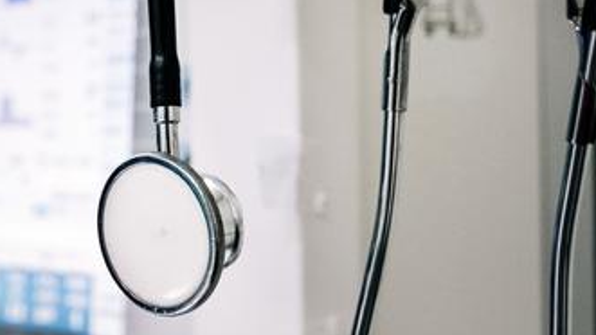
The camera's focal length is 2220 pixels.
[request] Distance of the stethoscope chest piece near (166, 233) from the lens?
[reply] Somewhere near 27.2 in.
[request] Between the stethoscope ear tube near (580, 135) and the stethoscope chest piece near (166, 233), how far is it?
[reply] 5.1 in or so.
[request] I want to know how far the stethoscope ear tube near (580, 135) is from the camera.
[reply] The depth is 26.3 in.
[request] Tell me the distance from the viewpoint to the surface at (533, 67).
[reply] Somewhere near 31.7 in.
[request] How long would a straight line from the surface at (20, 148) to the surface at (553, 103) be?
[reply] Approximately 8.8 in.
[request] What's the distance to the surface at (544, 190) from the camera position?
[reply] Around 31.9 in.
